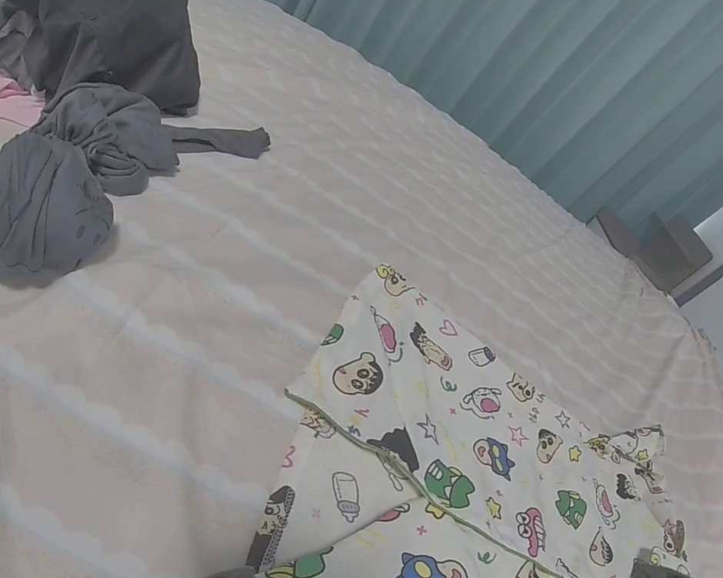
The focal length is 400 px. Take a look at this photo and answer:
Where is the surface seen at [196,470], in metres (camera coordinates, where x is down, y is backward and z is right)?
(0.114, -0.241, -0.113)

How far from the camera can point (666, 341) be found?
0.764 meters

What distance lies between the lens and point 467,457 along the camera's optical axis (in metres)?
0.335

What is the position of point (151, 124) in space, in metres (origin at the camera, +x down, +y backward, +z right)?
(-0.175, -0.398, -0.219)

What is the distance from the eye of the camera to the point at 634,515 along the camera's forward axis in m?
0.373

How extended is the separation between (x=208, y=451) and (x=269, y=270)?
7.48 inches

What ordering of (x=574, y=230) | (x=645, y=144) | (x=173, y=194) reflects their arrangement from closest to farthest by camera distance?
(x=173, y=194), (x=574, y=230), (x=645, y=144)

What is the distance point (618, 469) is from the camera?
0.432 metres

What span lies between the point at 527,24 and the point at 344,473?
144.6 cm

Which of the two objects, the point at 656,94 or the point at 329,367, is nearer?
the point at 329,367

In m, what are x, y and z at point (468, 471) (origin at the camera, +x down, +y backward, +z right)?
(0.163, -0.322, 0.093)

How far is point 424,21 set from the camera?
122.7 centimetres

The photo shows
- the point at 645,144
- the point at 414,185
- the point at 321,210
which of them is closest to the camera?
the point at 321,210

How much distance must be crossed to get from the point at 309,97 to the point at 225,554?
28.63 inches

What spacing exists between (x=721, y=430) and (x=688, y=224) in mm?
1227

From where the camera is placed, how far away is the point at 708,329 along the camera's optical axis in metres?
1.055

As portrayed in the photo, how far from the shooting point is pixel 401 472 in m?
0.295

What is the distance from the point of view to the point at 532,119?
133.7cm

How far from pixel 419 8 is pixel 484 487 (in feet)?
4.656

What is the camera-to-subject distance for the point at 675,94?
112.0 cm

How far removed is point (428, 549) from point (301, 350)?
196 mm

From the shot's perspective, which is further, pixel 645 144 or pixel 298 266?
pixel 645 144

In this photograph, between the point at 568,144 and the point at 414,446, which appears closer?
the point at 414,446
